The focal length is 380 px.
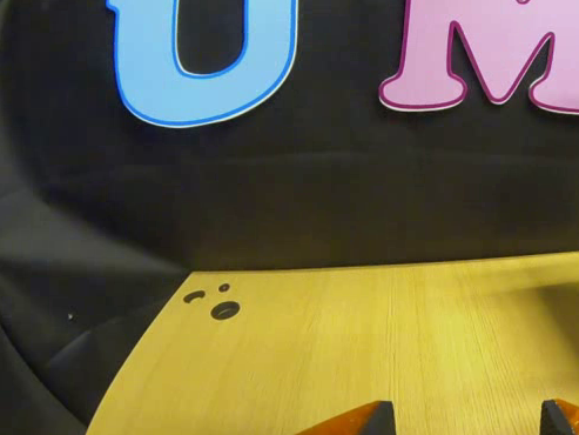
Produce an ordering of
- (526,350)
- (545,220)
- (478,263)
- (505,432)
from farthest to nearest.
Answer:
(478,263) > (545,220) > (526,350) > (505,432)

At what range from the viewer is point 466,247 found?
1.770ft

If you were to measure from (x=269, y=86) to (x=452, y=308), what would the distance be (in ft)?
1.42

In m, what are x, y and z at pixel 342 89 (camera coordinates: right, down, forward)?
(0.053, -0.177, 0.441)

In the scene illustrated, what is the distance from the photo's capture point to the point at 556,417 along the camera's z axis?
0.09 meters

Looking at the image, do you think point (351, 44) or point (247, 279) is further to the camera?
point (247, 279)

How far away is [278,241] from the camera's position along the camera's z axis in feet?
2.05

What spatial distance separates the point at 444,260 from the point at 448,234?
63 millimetres

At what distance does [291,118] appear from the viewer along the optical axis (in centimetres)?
47.9

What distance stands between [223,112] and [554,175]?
0.47 meters

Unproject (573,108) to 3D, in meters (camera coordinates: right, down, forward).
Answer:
(0.341, -0.171, 0.358)

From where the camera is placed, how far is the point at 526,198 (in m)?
0.47

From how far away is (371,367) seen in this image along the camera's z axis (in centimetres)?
43.2

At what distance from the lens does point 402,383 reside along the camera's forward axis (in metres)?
0.39

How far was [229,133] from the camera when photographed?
51.0cm

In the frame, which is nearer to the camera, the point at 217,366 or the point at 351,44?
the point at 351,44

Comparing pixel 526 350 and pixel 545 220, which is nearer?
pixel 526 350

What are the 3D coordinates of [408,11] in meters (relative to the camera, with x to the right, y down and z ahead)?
(0.105, -0.269, 0.358)

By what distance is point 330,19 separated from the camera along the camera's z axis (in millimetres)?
390

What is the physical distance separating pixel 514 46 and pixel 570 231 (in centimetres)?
35.9

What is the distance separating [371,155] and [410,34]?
0.19 meters

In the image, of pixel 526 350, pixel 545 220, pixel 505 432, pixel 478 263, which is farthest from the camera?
pixel 478 263

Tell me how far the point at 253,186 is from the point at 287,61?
21.1cm
